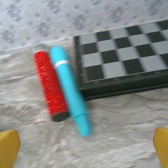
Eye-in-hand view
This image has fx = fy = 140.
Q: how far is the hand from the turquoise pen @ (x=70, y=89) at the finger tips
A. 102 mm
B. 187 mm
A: B. 187 mm
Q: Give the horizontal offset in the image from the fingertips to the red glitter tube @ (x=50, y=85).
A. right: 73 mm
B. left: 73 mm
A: B. left: 73 mm
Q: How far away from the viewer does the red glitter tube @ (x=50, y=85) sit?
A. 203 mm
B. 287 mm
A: B. 287 mm
